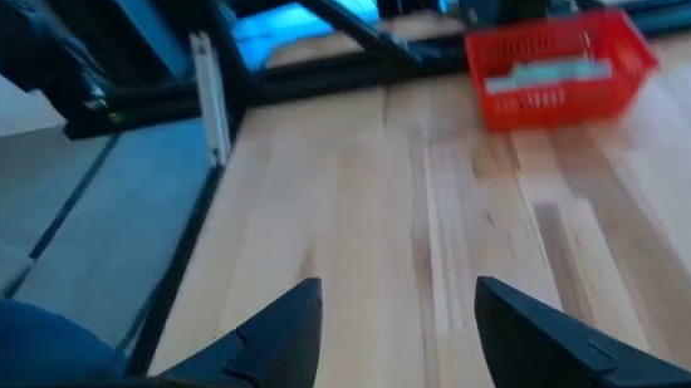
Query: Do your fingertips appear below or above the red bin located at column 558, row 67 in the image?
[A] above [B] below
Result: B
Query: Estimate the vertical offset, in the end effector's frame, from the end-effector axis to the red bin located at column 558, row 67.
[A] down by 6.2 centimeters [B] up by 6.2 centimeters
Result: B
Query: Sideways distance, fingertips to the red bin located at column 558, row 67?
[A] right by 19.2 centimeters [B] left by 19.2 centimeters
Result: A
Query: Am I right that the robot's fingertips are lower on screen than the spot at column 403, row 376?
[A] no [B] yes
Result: A
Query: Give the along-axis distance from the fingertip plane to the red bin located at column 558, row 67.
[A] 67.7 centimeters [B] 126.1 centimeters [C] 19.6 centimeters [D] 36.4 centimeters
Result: D
